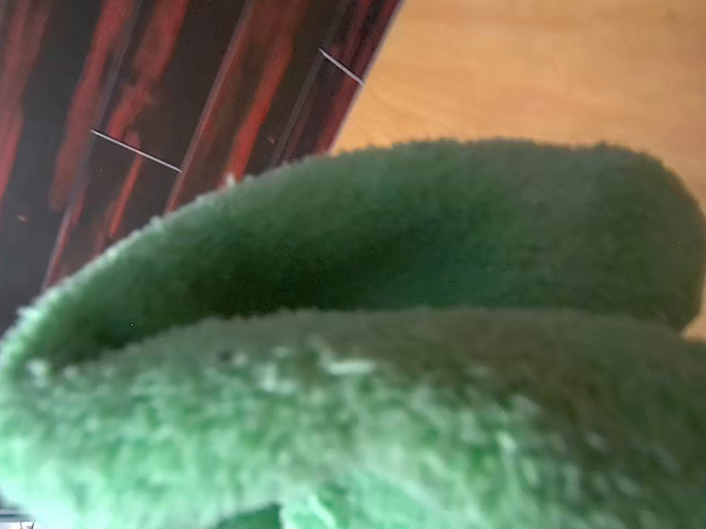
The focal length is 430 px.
distance from the spot at x=288, y=25 to the spot at x=431, y=34 (centimetres): 21.0
the spot at x=142, y=115 camera depth (centimetres): 57.3
measured depth of the spot at x=426, y=39 (centimetres): 51.3
the spot at x=241, y=65 distance to camera (centimetres): 60.1
the spot at x=288, y=25 z-depth (centimetres): 60.8
viewer distance to the spot at x=194, y=69 (centimetres): 57.9
